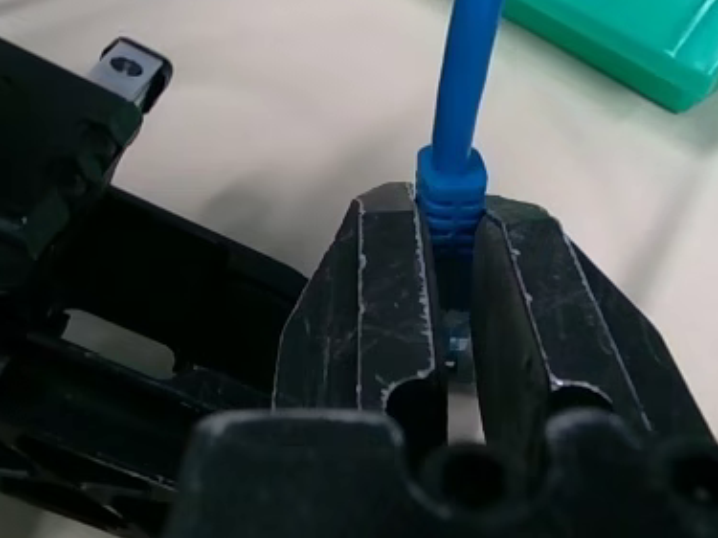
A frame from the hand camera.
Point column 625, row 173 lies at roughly 204mm from the camera.
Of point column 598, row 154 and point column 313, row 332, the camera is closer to point column 313, row 332.
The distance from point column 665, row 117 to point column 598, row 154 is 35mm.
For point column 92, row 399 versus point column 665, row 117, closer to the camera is point column 92, row 399.
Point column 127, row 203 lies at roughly 127mm from the camera.
